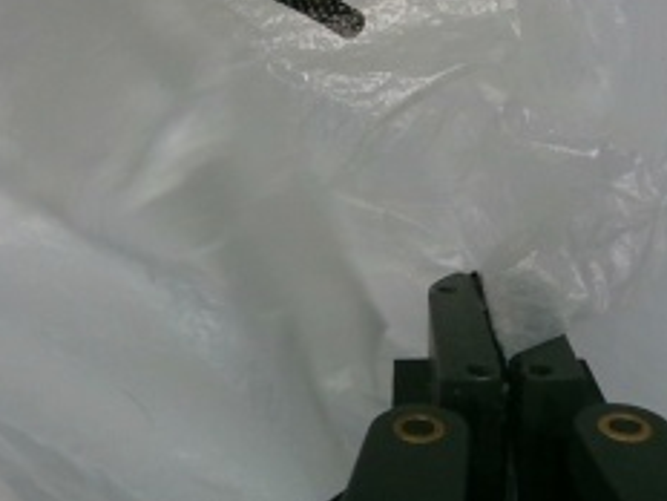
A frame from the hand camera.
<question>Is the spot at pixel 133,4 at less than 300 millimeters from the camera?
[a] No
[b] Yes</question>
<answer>b</answer>
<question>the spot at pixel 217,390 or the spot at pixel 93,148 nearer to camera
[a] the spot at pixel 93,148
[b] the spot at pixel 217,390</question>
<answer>b</answer>
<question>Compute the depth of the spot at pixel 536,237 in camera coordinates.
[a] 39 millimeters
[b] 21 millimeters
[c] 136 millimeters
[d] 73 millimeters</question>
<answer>c</answer>
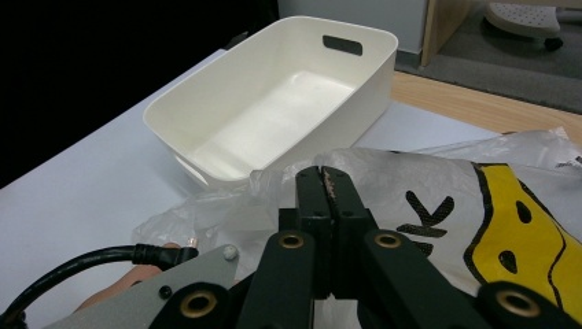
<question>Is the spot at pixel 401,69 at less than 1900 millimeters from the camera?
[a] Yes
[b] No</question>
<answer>a</answer>
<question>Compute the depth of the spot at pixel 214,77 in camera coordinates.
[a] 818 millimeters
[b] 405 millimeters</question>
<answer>b</answer>
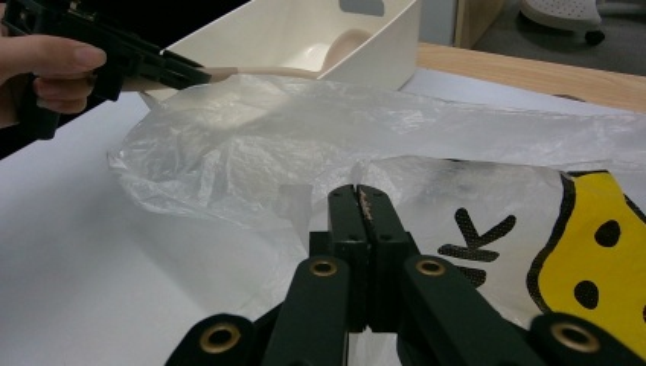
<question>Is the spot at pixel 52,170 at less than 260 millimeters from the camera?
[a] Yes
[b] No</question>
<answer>b</answer>
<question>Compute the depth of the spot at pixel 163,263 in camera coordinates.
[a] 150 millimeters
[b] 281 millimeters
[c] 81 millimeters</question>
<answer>b</answer>
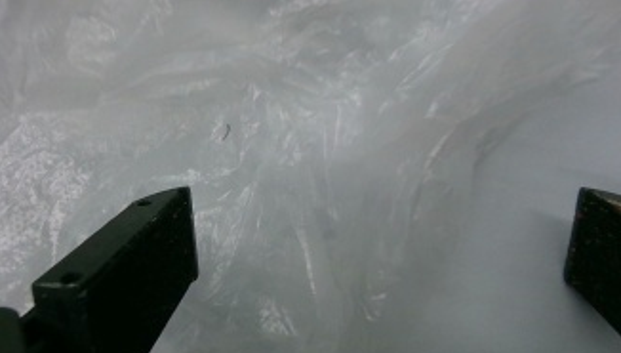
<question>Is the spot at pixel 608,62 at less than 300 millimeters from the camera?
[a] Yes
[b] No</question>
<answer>a</answer>
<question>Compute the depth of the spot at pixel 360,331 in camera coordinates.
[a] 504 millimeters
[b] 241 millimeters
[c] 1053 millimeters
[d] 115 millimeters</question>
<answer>d</answer>
